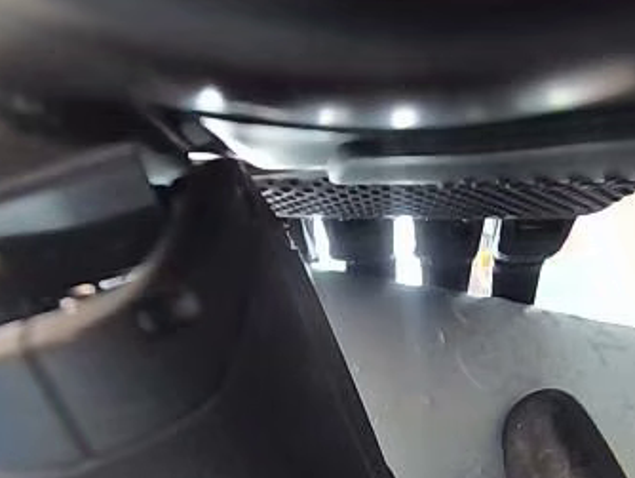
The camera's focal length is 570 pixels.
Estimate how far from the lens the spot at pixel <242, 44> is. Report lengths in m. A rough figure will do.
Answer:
0.05 m
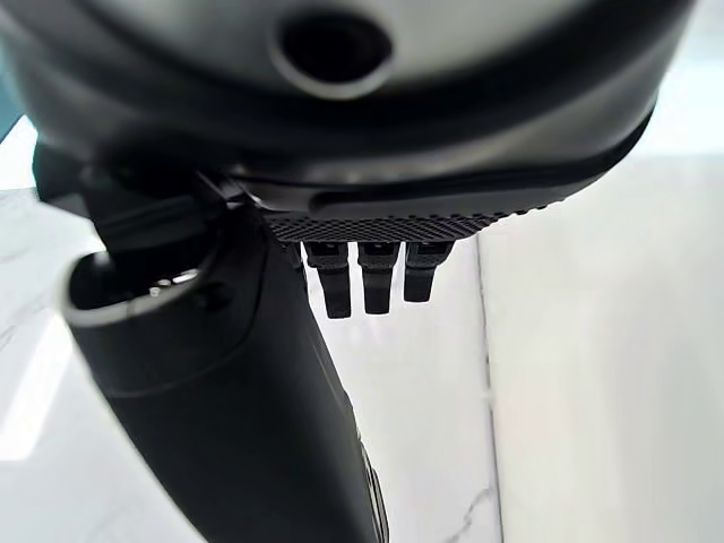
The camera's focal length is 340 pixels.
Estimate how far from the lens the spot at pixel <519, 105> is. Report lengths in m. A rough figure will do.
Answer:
0.05 m
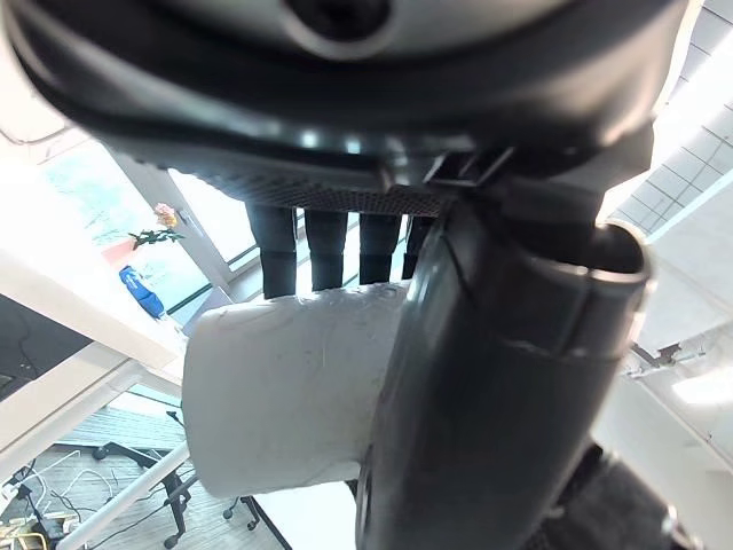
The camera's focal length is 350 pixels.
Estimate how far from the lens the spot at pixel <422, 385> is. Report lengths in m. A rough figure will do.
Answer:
0.06 m
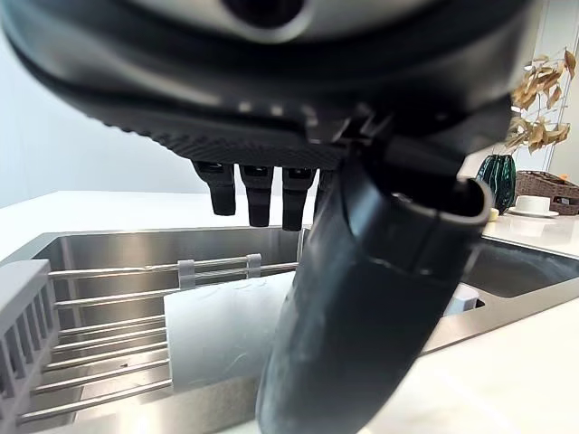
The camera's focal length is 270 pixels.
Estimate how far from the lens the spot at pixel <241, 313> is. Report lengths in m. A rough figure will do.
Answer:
0.18 m
